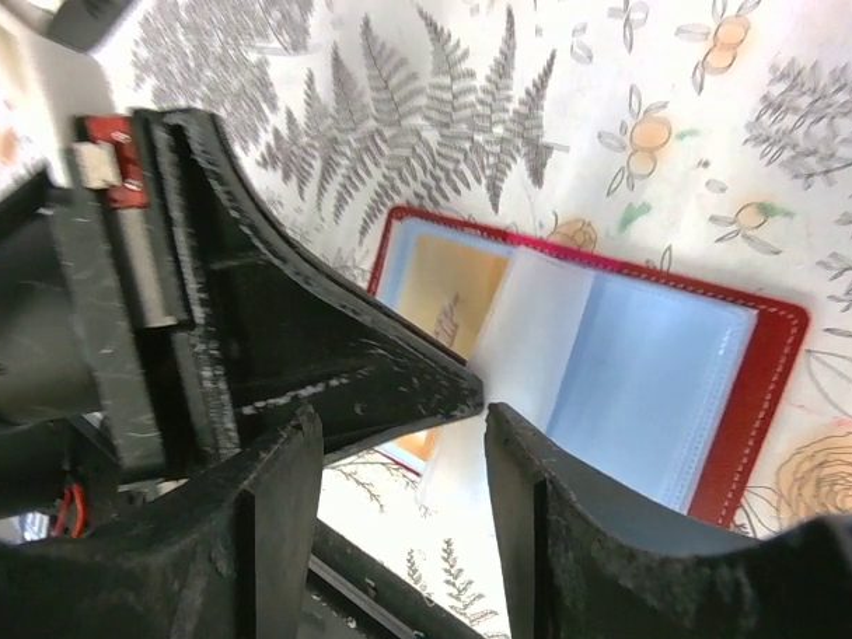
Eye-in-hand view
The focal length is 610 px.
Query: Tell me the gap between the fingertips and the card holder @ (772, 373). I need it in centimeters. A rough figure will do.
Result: About 12 cm
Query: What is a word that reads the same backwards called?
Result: A word that reads the same backwards is called a palindrome.
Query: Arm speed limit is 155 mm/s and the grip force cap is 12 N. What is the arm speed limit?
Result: 155 mm/s
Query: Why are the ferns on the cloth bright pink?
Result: The ferns printed on the cloth are actually grey, not pink.
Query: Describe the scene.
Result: An open red-edged holder with clear sleeves lies on a white cloth printed with grey ferns, leaves and orange-toned flowers. Black gripper parts reach in from the left and bottom of the view, partly covering the holder.
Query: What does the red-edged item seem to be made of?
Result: It looks like stitched red leather or imitation leather with clear plastic sleeves inside.
